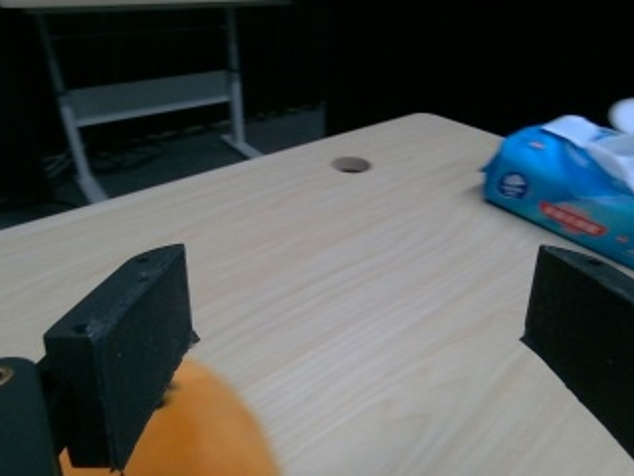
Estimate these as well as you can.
> Distance of the spot at pixel (474, 177) from the lens?
(A) 511 mm
(B) 1019 mm
A
> The spot at pixel (226, 193) farther than the spot at pixel (357, 393) by?
(A) 118 mm
(B) 583 mm
(C) 342 mm
(D) 201 mm
D
> At what distance from the camera does the spot at pixel (149, 304) appear?
(A) 79 mm
(B) 126 mm
A
> What's the depth to the spot at pixel (627, 199)?
(A) 360 mm
(B) 198 mm
A
> What's the z-distance of the spot at pixel (434, 421) from the camera?
(A) 1585 mm
(B) 248 mm
(C) 460 mm
(D) 854 mm
B
